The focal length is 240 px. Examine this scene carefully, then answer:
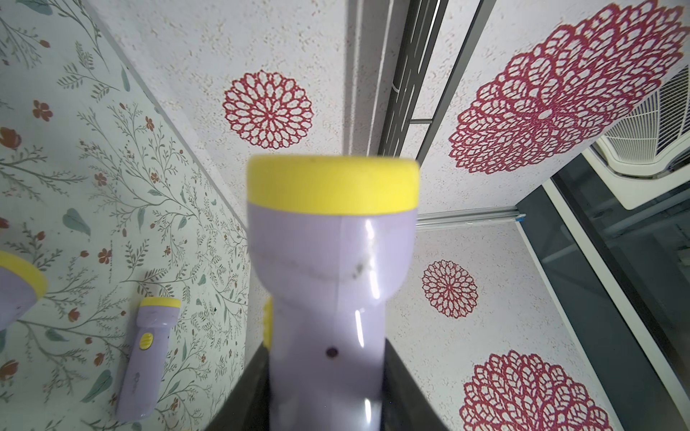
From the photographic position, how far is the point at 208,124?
45.8cm

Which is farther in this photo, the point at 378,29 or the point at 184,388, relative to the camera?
the point at 184,388

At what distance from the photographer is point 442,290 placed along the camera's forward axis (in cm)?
77.4

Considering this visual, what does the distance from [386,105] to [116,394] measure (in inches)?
21.38

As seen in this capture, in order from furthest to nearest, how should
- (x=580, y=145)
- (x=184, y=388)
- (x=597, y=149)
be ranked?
(x=597, y=149), (x=580, y=145), (x=184, y=388)

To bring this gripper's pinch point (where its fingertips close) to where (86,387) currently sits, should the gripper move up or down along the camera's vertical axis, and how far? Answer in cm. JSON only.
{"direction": "down", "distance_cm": 10.7}

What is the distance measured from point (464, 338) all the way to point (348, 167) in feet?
2.773

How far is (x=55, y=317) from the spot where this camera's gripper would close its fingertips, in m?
0.269

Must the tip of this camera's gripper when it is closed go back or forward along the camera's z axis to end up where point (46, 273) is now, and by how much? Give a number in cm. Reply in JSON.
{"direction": "forward", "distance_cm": 11.2}

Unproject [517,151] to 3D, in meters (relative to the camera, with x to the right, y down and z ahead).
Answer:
(0.474, -0.146, 0.606)

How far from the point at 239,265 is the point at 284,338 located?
2.093 feet

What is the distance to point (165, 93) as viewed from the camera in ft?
1.268

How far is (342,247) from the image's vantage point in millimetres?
57

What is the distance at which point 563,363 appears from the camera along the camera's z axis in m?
0.677

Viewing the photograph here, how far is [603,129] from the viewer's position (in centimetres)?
56.1

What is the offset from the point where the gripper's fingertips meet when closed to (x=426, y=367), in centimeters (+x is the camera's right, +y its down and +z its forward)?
(27.6, 35.8, 58.6)

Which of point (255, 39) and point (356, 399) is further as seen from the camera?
point (255, 39)

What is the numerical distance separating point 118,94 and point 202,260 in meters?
0.279

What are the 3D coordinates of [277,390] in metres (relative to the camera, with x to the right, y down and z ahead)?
(-0.015, 0.048, 0.070)

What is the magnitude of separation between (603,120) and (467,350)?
2.044ft

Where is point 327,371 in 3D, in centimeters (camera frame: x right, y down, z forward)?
(0.0, 3.9, 6.4)

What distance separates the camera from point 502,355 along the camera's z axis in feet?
2.266

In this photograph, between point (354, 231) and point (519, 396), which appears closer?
point (354, 231)

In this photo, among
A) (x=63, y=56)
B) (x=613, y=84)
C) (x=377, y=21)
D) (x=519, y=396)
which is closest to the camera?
(x=63, y=56)

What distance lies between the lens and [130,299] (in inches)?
11.48

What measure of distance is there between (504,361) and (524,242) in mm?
381

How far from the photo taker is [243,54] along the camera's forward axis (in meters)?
0.363
